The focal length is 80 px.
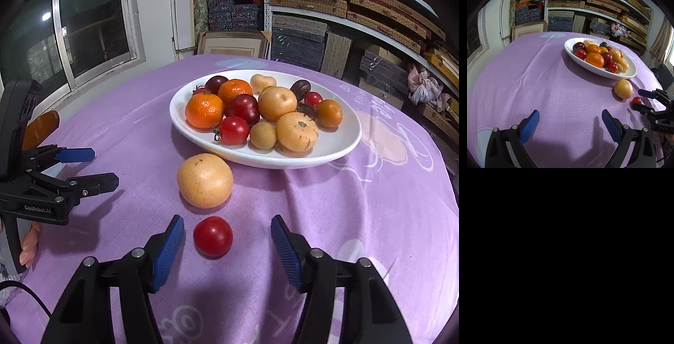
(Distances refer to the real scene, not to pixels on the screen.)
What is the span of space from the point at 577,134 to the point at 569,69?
149 millimetres

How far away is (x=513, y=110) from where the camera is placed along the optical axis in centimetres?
11.4

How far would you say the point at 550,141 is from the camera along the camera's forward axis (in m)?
0.095

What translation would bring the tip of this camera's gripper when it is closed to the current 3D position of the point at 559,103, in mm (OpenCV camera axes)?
(-20, -8, 7)

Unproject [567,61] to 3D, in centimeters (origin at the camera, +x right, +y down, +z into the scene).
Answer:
(-1.0, -7.8, 22.2)

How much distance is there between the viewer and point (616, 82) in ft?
0.627

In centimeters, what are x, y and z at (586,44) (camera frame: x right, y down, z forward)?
(5.5, -15.4, 25.0)

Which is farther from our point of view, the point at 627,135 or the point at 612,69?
the point at 612,69

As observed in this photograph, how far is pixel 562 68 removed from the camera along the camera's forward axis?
0.650ft

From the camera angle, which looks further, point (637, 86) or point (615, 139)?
point (637, 86)

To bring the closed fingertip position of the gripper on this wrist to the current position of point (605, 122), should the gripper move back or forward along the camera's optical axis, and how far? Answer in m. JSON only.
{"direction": "back", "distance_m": 0.030}

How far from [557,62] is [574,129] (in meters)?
0.176

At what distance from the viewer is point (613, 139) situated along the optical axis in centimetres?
6.8

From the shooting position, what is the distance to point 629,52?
0.442 m

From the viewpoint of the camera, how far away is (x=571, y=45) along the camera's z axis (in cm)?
24.7

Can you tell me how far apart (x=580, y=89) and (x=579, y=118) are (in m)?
0.062

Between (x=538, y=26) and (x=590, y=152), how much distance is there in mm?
1375

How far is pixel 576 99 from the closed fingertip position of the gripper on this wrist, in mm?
23

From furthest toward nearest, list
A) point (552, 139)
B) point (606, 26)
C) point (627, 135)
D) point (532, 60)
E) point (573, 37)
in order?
point (606, 26), point (573, 37), point (532, 60), point (552, 139), point (627, 135)

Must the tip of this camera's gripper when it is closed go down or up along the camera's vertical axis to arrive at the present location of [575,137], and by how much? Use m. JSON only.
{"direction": "down", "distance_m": 0.039}

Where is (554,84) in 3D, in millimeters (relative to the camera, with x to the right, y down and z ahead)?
(-34, -7, 162)

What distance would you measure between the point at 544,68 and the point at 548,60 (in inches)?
1.56

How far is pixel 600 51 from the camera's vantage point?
0.201 m

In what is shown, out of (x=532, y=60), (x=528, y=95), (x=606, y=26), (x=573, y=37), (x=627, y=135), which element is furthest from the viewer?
(x=606, y=26)

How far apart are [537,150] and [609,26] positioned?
1.513 m

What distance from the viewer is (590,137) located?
0.105 m

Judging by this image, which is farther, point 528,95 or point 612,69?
point 612,69
